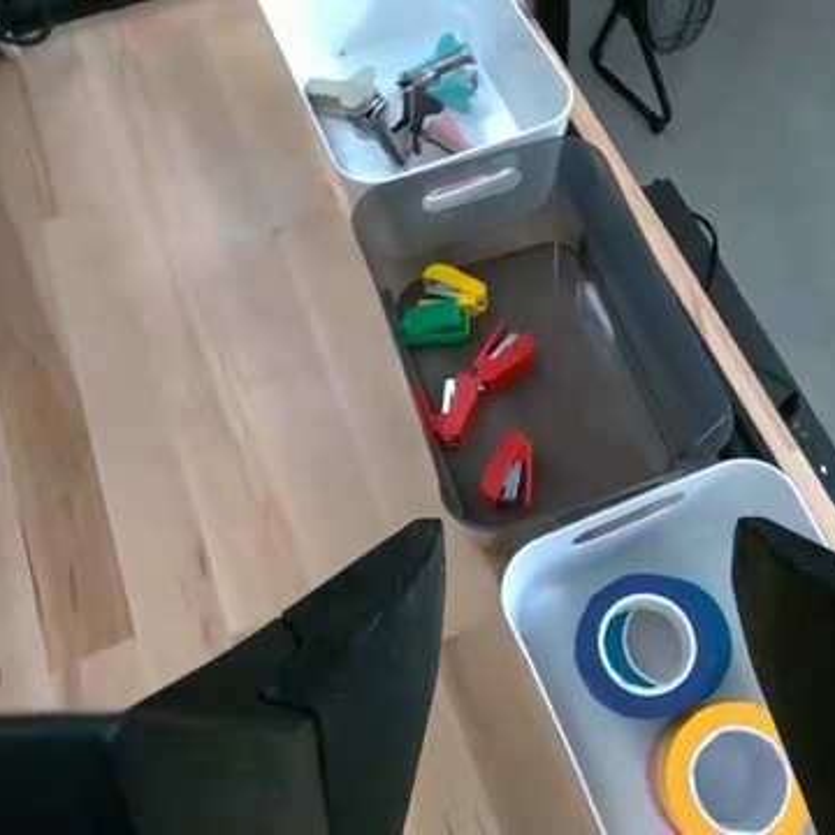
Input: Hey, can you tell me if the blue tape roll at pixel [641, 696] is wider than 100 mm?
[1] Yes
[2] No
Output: [2]
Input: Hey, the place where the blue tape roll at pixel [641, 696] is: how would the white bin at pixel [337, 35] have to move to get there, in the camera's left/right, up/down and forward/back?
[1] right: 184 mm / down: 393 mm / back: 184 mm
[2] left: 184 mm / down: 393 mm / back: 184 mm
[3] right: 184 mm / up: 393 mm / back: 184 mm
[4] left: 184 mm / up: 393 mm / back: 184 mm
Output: [1]
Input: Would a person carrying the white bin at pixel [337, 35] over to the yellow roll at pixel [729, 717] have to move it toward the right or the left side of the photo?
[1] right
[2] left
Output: [1]
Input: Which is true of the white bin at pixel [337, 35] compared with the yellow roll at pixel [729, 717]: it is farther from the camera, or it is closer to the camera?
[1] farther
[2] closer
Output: [1]
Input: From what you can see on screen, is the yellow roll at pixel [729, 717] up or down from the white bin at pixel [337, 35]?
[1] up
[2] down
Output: [2]
